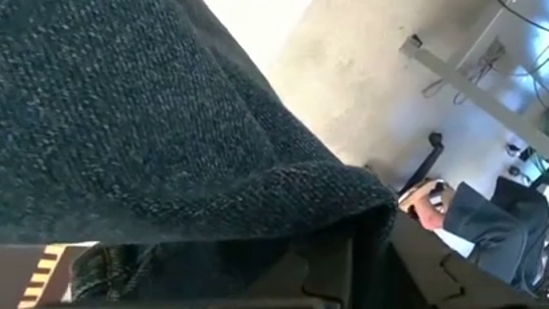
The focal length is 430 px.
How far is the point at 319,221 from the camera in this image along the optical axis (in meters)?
0.086

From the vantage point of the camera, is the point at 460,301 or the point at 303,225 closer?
the point at 460,301

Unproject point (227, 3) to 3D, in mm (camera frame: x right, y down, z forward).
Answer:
(-25, -83, 237)

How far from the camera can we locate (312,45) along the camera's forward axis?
132.9 centimetres

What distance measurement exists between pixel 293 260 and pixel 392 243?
19mm

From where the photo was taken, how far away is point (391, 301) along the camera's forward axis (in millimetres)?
76

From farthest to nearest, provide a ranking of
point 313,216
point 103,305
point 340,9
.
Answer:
point 340,9 > point 313,216 > point 103,305

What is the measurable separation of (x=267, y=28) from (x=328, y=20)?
43.28 inches

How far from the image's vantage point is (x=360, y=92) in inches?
61.77

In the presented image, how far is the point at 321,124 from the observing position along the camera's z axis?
157.9 cm

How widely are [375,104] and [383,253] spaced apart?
1631 mm

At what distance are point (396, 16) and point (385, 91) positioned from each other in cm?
31.2

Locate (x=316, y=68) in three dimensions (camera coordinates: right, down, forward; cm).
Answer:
(14.0, -28.1, 139.5)

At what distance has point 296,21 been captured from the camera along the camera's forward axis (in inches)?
10.51

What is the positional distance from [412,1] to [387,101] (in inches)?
16.22

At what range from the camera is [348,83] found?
1507 millimetres

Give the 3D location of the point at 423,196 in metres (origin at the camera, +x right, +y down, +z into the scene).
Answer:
(0.750, 0.211, 2.114)

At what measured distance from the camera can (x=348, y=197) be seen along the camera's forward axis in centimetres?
8.4

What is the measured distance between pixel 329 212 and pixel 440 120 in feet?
6.677

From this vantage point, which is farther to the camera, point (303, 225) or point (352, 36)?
point (352, 36)

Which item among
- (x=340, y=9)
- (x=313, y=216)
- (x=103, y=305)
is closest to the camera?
(x=103, y=305)

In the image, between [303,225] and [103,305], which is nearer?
[103,305]

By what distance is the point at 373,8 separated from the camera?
1344 mm
